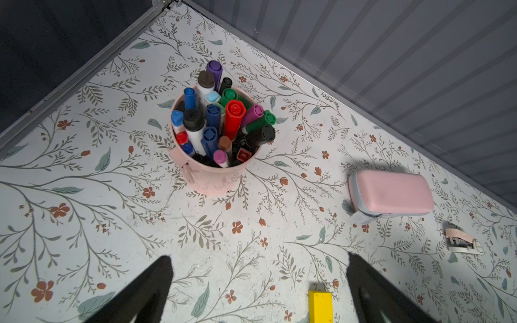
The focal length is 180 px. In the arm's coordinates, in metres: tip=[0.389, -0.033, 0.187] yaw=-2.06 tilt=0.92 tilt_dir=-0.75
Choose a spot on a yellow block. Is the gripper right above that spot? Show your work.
Yellow block: pixel (320, 298)
Where the gripper would land: (218, 252)
Gap right in the picture ≈ 0.140 m
Gap up in the picture ≈ -0.055 m
Picture right, in the arm's axes = (cos(yaw), sin(yaw)) = (cos(-2.06), sin(-2.06)) = (-0.470, -0.883)
Picture up, in the arm's axes = (-sin(yaw), cos(yaw)) = (0.883, -0.470)
Move = gap right × picture right + gap up × picture up = 0.140 × (-0.470, -0.883) + (-0.055) × (0.883, -0.470) = (-0.114, -0.098) m
Goal = tip + move = (0.389, -0.033) + (-0.114, -0.098) = (0.275, -0.131) m
Length of the move = √((-0.114)² + (-0.098)²) = 0.150 m
Lined up (within 0.02 m)? 0.150 ≥ 0.02, so no
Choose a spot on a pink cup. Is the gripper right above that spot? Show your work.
Pink cup: pixel (210, 181)
Where the gripper would land: (218, 252)
Gap right in the picture ≈ -0.023 m
Gap up in the picture ≈ 0.067 m
Picture right, in the arm's axes = (cos(yaw), sin(yaw)) = (cos(-2.06), sin(-2.06)) = (-0.470, -0.883)
Picture up, in the arm's axes = (-sin(yaw), cos(yaw)) = (0.883, -0.470)
Move = gap right × picture right + gap up × picture up = -0.023 × (-0.470, -0.883) + 0.067 × (0.883, -0.470) = (0.070, -0.011) m
Goal = tip + move = (0.389, -0.033) + (0.070, -0.011) = (0.459, -0.044) m
Length of the move = √(0.070² + (-0.011)²) = 0.071 m
Lined up (within 0.02 m)? 0.071 ≥ 0.02, so no
